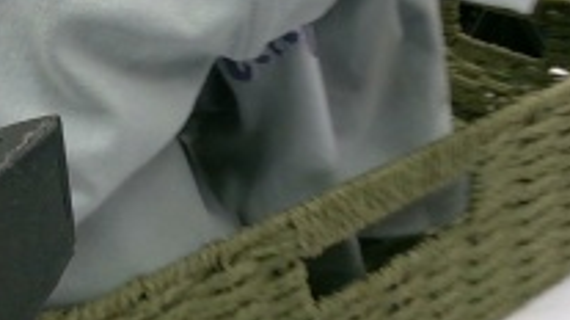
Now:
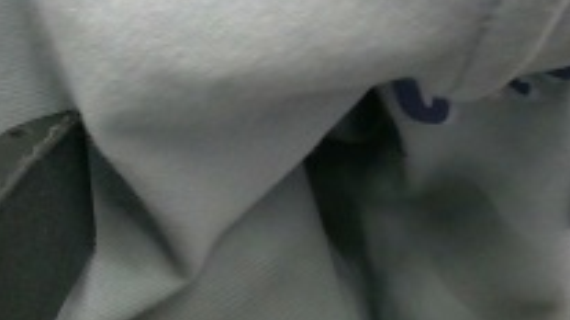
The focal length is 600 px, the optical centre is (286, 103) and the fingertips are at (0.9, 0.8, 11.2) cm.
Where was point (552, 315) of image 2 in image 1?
[327, 178]
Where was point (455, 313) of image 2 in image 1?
[279, 195]
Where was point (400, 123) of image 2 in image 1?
[232, 85]
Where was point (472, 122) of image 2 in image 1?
[265, 77]
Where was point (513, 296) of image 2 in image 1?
[306, 178]
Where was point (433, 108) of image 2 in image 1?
[245, 72]
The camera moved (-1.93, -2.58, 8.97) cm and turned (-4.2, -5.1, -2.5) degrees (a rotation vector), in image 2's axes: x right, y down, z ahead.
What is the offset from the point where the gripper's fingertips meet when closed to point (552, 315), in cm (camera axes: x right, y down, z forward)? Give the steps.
In image 1: (327, 178)
Lens distortion: small
Without the rotation = (327, 178) rotated by (4.2, 5.1, 2.5) degrees = (378, 137)
Shift in y = 137 - 315 = -178 px
Pixels from centre = 137 - 103 = 34 px
Depth = (focal length * move down - pixels from centre * move ahead) / shift = (600 * (-2.58) - 34 * 8.97) / (-178) = (-1548 - 304.98) / (-178) = -1852.98 / (-178) = 10.4 cm
Right of the camera = (x - centre x) * depth / focal length = (552 - 286) * 10.4 / 600 = 4.6 cm
Down from the camera = (y - centre y) * depth / focal length = (315 - 103) * 10.4 / 600 = 3.7 cm
From the fingertips = (right, down, depth) - fingertips = (4.6, 3.7, 10.4) - (0.9, 0.8, 11.2) = (3.7, 2.9, -0.8) cm
Between the fingers? no
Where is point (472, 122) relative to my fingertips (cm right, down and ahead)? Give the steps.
In image 1: (265, 77)
Lens distortion: small
Without the rotation = (265, 77) rotated by (4.2, 5.1, 2.5) degrees = (321, 33)
Shift in x = 321 - 472 = -151 px
Pixels from centre = 321 - 286 = 35 px
Depth = (focal length * move right - pixels from centre * move ahead) / shift = (600 * (-1.93) - 35 * 8.97) / (-151) = (-1158 - 313.95) / (-151) = -1471.95 / (-151) = 9.7 cm
Right of the camera = (x - centre x) * depth / focal length = (472 - 286) * 9.7 / 600 = 3.0 cm
Down from the camera = (y - centre y) * depth / focal length = (122 - 103) * 9.7 / 600 = 0.3 cm
From the fingertips = (right, down, depth) - fingertips = (3.0, 0.3, 9.7) - (0.9, 0.8, 11.2) = (2.1, -0.5, -1.5) cm
Between the fingers? maybe
